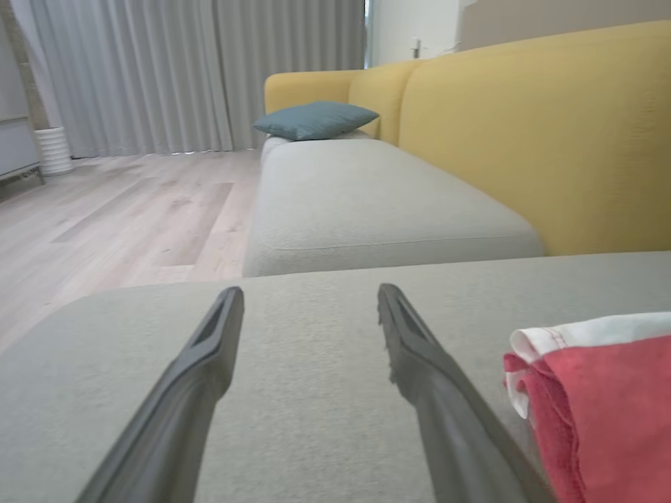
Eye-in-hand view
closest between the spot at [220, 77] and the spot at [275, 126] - the spot at [275, 126]
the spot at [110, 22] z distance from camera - 2.95 metres
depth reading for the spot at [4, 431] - 0.22 metres
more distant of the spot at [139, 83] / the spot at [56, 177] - the spot at [139, 83]
